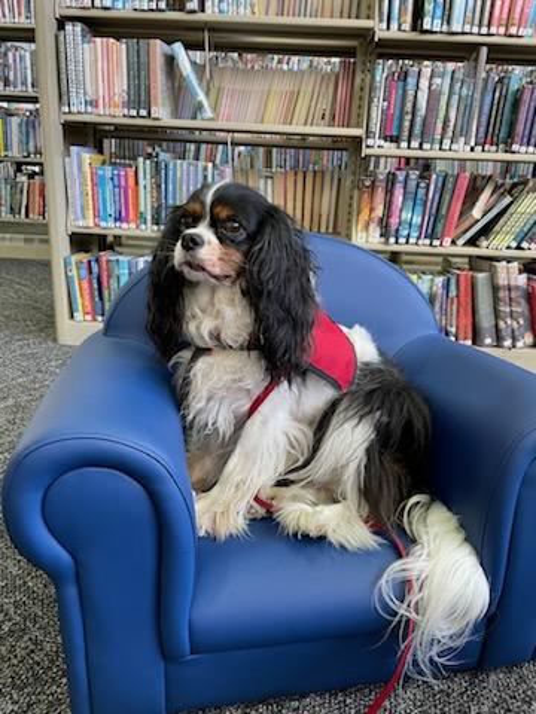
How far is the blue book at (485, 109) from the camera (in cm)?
244.9
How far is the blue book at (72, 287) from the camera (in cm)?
278.9
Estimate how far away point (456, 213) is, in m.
2.555
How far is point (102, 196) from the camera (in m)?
2.656
